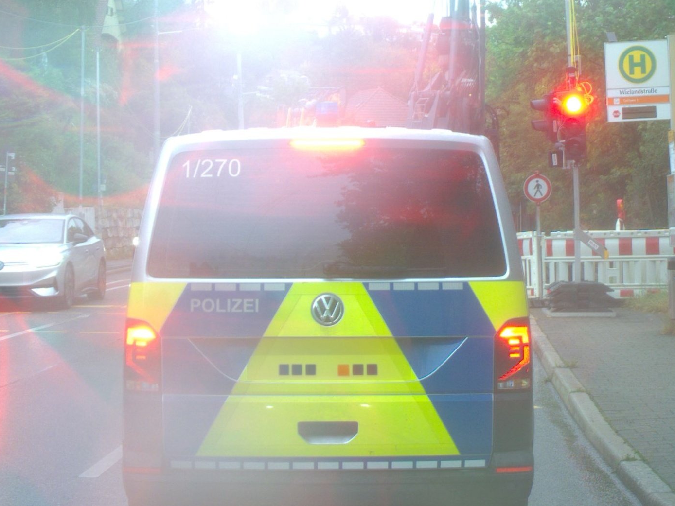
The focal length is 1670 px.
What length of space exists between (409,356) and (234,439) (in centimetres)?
81

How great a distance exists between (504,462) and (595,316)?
50.3ft

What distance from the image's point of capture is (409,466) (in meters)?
7.00

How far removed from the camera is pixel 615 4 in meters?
34.2

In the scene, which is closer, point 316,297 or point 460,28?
point 316,297

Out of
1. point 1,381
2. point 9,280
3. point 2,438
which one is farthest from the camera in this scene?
point 9,280

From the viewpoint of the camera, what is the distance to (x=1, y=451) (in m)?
11.0

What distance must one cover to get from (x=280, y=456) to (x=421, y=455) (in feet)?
1.94

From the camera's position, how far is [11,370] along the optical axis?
53.3ft

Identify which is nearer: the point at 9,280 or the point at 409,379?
the point at 409,379

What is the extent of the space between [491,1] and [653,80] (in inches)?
1607

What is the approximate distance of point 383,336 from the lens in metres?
6.98

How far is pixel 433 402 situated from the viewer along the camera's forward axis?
22.9 ft

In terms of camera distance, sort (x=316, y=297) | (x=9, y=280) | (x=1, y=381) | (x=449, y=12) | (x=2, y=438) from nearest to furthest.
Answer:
(x=316, y=297) → (x=2, y=438) → (x=1, y=381) → (x=9, y=280) → (x=449, y=12)

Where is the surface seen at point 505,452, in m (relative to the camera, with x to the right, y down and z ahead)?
(0.70, 0.82, 6.94)

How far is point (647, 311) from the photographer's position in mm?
23413

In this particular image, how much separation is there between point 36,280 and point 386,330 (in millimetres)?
19589

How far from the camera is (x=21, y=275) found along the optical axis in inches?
1025

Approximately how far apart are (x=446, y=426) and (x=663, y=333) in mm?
12981

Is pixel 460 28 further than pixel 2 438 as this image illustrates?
Yes

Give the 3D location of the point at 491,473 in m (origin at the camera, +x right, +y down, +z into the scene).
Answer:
(0.65, 0.92, 7.03)

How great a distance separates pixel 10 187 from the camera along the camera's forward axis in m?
42.4

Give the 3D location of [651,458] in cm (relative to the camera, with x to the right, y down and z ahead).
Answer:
(194, 126, 1030)
